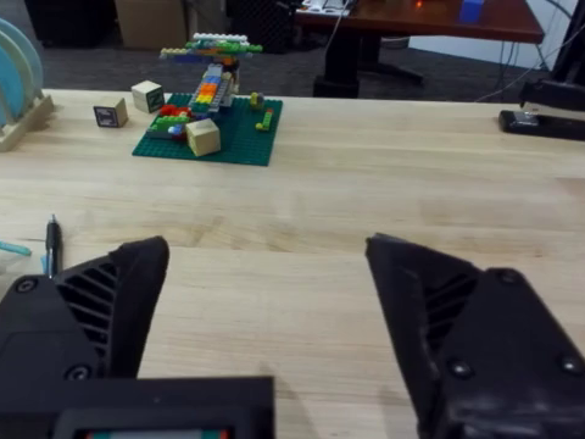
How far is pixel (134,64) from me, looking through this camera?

284.5 cm

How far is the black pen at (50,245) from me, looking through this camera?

38.2 cm

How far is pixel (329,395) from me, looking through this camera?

30.2 cm

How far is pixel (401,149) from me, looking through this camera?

54.1 cm

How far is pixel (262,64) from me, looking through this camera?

290.4 cm

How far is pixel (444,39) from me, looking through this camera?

291.8 cm

